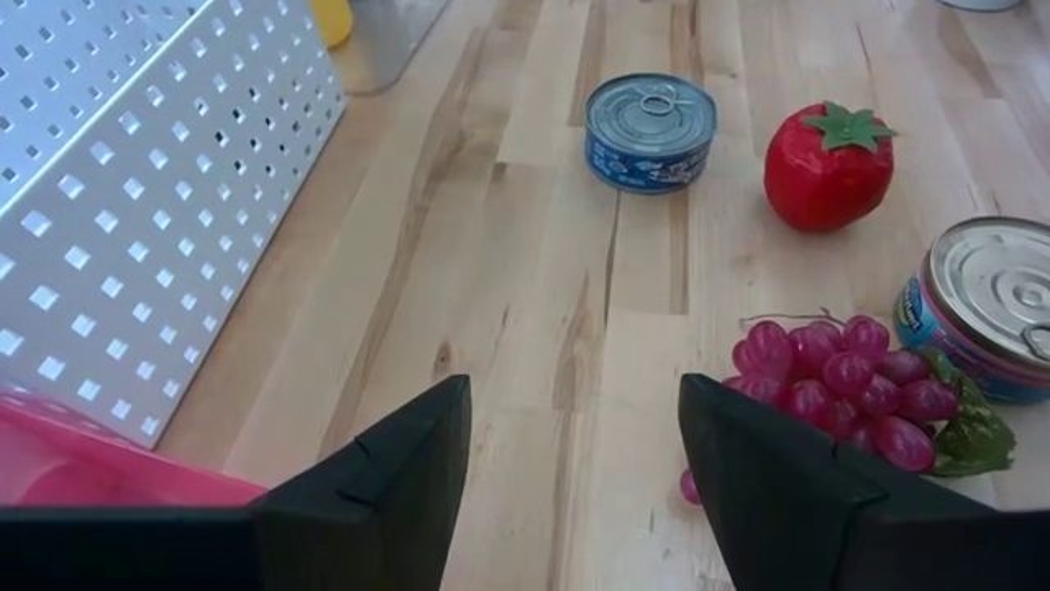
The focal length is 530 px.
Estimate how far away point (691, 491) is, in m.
0.22
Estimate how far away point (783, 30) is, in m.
0.45
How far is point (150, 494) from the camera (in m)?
0.25
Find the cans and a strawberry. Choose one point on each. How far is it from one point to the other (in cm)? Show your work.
Cans: at (652, 128), depth ≈ 32.6 cm
Strawberry: at (829, 164), depth ≈ 27.5 cm
Offset across the image ≈ 8.8 cm
Depth offset = 32.6 − 27.5 = 5.1 cm
Total distance = √(offset across the image² + depth offset²) = √(8.8² + 5.1²) = 10.2 cm
